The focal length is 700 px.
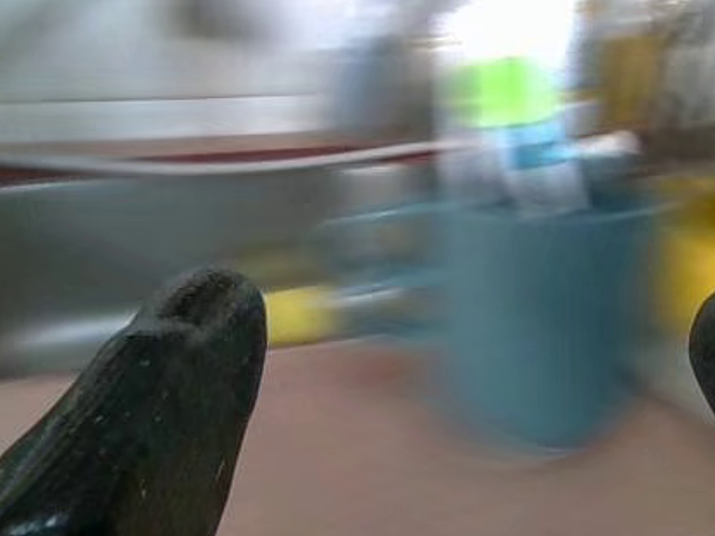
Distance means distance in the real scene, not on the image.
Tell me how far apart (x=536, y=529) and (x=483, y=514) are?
0.057ft

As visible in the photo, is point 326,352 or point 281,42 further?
point 281,42

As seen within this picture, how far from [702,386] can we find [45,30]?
0.631 meters

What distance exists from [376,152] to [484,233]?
0.410 m

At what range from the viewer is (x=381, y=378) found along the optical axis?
11.31 inches

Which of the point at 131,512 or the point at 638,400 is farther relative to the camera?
the point at 638,400

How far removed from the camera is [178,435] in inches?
2.89

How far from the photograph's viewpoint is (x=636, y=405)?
0.266m

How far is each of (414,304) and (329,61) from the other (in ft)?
1.359

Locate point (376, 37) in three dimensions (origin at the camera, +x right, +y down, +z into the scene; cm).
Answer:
(1.7, -20.2, 60.0)

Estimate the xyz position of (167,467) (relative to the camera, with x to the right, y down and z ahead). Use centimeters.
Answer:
(-1.9, 2.0, 7.1)

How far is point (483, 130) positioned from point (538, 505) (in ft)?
0.435

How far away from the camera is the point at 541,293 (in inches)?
8.08

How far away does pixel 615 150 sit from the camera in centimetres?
24.9

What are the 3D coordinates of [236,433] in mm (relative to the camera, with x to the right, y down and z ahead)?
(-16, 22, 94)

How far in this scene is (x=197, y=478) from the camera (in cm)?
7.9

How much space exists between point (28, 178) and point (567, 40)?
0.470 meters

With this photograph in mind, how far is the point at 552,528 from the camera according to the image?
0.211 m

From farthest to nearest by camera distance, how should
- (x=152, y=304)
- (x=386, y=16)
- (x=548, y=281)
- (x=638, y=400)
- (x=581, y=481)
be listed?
(x=386, y=16)
(x=638, y=400)
(x=581, y=481)
(x=548, y=281)
(x=152, y=304)

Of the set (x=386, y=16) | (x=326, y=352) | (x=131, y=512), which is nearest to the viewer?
(x=131, y=512)

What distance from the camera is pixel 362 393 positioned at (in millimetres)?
278

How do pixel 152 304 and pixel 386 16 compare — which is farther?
pixel 386 16

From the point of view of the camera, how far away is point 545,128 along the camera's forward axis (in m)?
0.253
